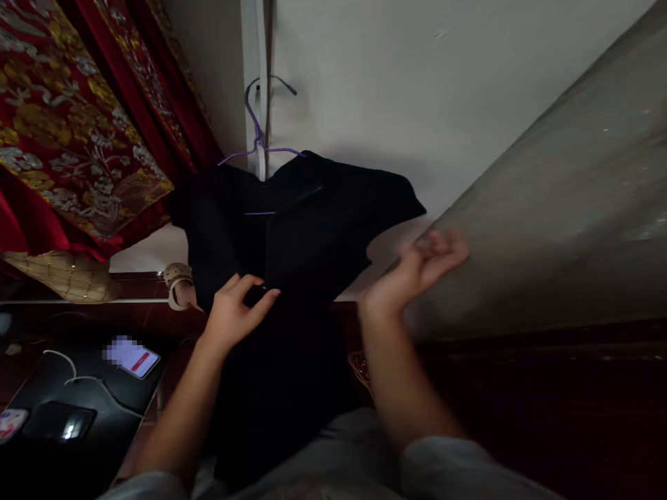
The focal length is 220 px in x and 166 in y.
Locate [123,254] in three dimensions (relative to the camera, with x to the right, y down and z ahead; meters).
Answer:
(-1.045, 0.027, 0.851)

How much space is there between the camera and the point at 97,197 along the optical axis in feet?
0.673

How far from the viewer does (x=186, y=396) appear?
9.18 inches

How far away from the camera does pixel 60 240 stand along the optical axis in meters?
0.179

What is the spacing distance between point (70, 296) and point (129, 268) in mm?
656

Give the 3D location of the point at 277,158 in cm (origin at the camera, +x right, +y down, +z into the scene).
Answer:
(-10.5, -23.9, 44.2)

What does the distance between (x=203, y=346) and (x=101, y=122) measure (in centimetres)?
40.5

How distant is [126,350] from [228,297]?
1.751ft

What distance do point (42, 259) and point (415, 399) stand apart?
65.3 centimetres

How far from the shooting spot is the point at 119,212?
24.1 cm

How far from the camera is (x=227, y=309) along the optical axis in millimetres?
263

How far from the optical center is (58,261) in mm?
261

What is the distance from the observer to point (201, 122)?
0.393 metres

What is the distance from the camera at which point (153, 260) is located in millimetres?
924

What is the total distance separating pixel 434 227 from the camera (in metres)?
0.754

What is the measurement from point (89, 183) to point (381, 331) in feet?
1.441

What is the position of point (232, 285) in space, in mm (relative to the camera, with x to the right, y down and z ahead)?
(-132, 66, 283)
